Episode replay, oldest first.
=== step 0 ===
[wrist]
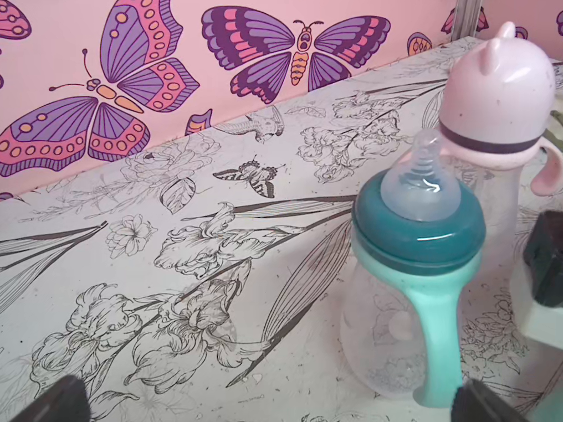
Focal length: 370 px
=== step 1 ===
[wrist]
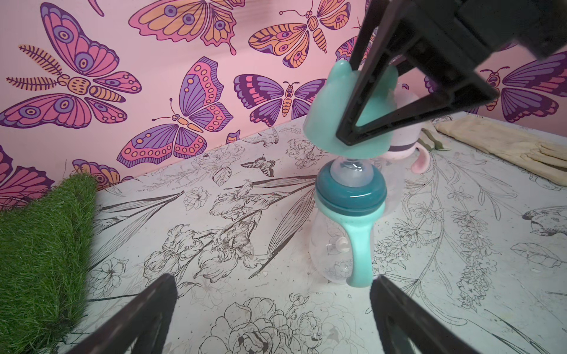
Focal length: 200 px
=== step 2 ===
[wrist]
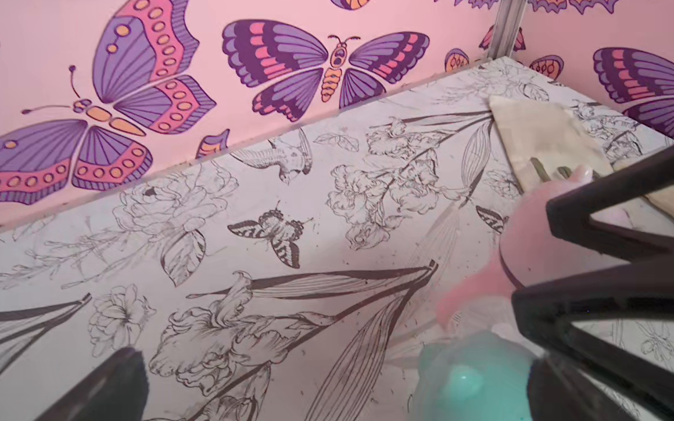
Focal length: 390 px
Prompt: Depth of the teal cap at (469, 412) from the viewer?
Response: 6.2 in.

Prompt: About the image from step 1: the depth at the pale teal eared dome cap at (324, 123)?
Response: 6.2 in.

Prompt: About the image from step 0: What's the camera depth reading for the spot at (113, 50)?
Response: 19.5 in.

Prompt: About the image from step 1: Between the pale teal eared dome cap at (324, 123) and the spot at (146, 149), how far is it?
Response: 20.2 in.

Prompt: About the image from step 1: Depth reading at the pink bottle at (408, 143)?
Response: 9.7 in.

